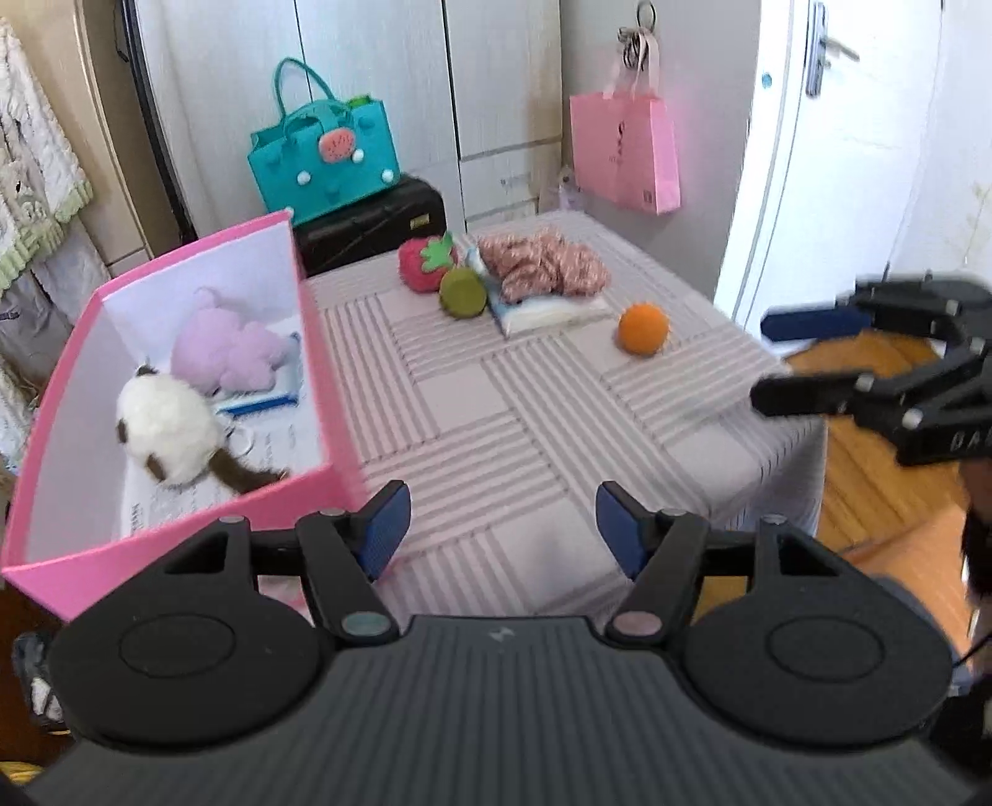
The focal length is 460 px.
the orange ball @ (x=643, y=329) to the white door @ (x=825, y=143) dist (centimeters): 89.9
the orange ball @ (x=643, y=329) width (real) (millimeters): 43
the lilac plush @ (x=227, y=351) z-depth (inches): 12.4
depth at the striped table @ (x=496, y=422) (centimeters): 31.9
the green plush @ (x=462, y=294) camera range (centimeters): 38.6
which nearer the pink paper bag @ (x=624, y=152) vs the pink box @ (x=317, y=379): pink box
